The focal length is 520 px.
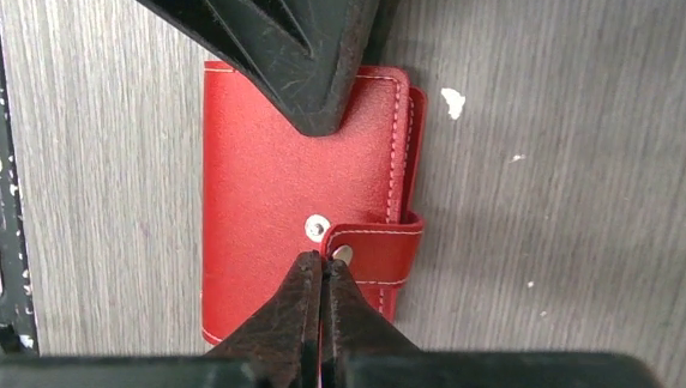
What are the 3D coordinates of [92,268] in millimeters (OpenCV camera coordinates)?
(-117, 35, 237)

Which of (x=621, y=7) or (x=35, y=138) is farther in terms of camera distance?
(x=35, y=138)

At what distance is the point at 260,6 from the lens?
0.371 feet

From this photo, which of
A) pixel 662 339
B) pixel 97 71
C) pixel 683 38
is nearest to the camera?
pixel 683 38

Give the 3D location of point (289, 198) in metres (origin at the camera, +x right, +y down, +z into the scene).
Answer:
(-0.018, 0.001, 0.171)

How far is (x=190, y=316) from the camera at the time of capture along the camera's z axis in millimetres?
228

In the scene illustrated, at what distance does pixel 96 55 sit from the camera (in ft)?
0.674

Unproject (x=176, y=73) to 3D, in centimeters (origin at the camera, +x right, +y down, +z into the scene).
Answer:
(-6.3, -4.6, 19.7)

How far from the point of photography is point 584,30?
0.154 metres

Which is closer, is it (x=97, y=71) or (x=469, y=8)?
(x=469, y=8)

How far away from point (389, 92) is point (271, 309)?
0.079 metres

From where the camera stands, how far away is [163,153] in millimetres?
209

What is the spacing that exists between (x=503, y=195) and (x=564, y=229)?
0.88 inches

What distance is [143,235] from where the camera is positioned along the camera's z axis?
0.731ft

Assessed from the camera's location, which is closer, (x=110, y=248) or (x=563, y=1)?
(x=563, y=1)

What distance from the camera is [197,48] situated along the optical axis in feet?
0.628

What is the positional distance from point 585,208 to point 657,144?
0.028 metres

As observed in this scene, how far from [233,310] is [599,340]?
0.422 ft

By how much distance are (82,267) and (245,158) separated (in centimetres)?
12.1

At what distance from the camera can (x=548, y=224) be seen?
0.172 meters

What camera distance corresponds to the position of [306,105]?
14.3cm

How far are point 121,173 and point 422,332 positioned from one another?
0.459ft

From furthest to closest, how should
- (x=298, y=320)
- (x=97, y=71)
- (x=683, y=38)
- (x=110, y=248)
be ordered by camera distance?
1. (x=110, y=248)
2. (x=97, y=71)
3. (x=683, y=38)
4. (x=298, y=320)
